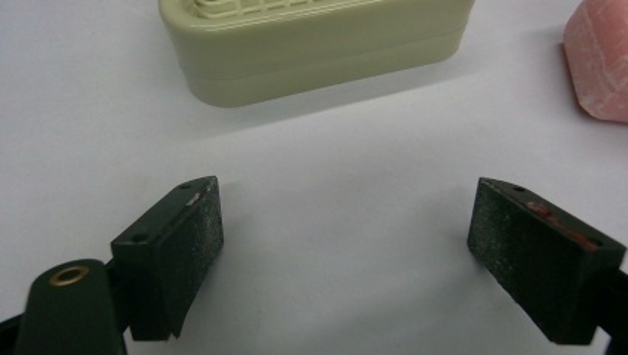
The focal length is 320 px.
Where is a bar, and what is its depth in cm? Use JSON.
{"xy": [602, 62], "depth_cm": 11.3}
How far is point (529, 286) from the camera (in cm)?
6.9
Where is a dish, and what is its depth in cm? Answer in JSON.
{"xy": [319, 48], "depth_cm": 11.5}
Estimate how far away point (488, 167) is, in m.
0.113
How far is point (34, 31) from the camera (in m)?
0.149
